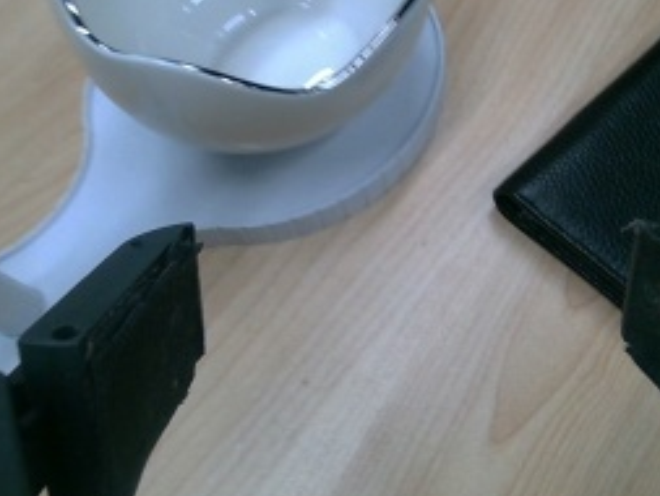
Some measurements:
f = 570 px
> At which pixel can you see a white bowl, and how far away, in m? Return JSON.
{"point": [238, 19], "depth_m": 0.26}
